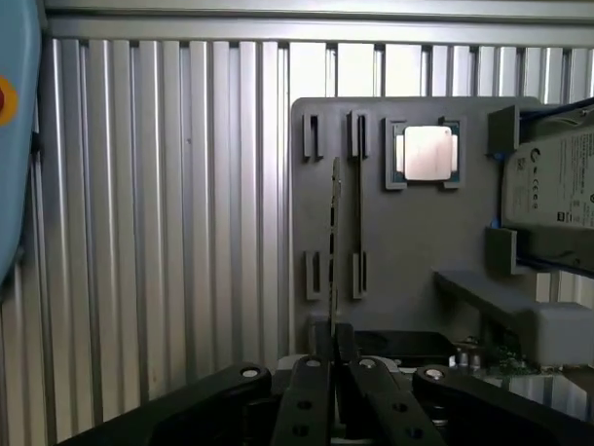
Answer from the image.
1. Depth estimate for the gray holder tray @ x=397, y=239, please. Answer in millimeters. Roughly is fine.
About 312 millimetres.
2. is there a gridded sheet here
nope
